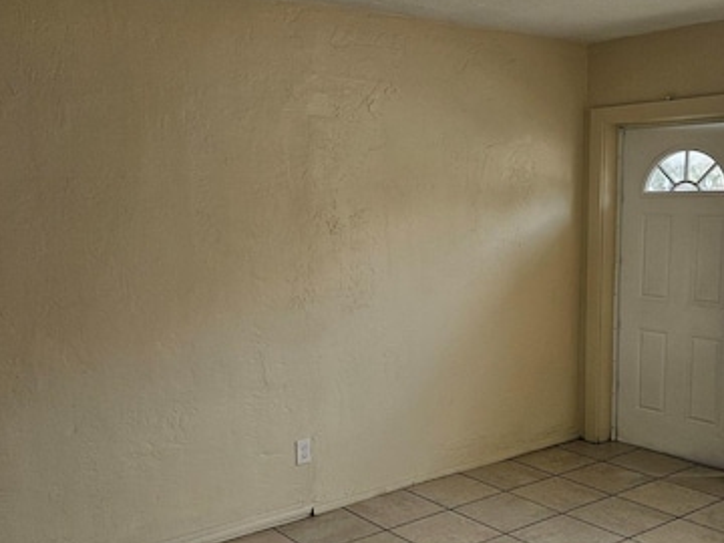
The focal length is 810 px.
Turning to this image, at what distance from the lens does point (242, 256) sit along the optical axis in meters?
3.60

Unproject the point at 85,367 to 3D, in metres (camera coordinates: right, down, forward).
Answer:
(-1.07, 0.38, 3.26)

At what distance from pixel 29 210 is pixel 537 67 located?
110 inches

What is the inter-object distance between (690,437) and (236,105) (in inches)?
120

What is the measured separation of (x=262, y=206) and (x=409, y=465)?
1.59 metres

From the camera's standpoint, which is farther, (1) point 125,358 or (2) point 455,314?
(2) point 455,314

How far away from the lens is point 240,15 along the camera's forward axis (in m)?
3.55

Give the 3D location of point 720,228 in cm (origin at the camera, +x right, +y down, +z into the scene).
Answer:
(193, -23, 421)

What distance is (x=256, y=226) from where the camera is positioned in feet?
11.9

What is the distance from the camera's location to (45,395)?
3.18 m

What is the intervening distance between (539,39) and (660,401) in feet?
7.20

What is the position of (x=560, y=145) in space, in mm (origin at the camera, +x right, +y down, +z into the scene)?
(1167, -736, 4703)

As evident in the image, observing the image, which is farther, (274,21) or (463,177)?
(463,177)

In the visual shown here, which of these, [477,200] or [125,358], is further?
[477,200]

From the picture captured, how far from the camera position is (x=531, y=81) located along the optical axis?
4.53 metres

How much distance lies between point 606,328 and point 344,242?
1.88m

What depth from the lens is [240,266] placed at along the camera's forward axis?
11.8 ft

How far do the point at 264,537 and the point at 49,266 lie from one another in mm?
1503

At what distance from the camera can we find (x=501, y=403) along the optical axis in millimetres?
4577

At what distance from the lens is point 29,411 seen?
3.15m

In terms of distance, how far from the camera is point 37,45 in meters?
3.12
